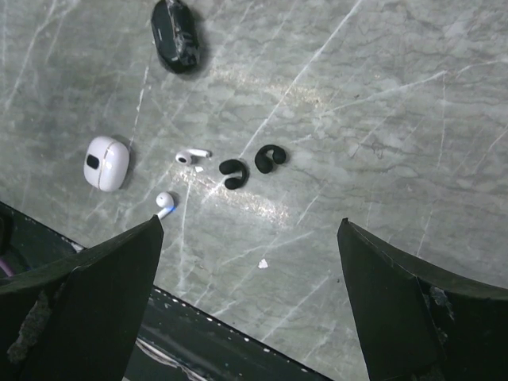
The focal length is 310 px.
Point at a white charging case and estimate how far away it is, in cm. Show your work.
Location: (106, 159)
Endpoints: (99, 188), (113, 139)
Size in the image = sqrt((113 - 99)^2 + (188 - 139)^2) = 51 px
Actual size: about 5.2 cm
Distance from the camera = focal length * actual size / size in the image = 310 * 5.2 / 51 = 31.6 cm
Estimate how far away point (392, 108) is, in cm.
23.6
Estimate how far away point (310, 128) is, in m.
0.258
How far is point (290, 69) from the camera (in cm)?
26.0
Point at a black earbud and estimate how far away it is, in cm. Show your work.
Location: (232, 166)
Endpoints: (230, 160), (239, 186)
Size in the image = sqrt((239 - 230)^2 + (186 - 160)^2) = 28 px
Actual size: about 2.5 cm
Distance from the camera = focal length * actual size / size in the image = 310 * 2.5 / 28 = 27.7 cm
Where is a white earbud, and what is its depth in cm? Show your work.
Location: (164, 200)
Endpoints: (164, 192), (166, 215)
Size in the image = sqrt((166 - 164)^2 + (215 - 192)^2) = 23 px
Actual size: about 2.4 cm
Distance from the camera = focal length * actual size / size in the image = 310 * 2.4 / 23 = 32.3 cm
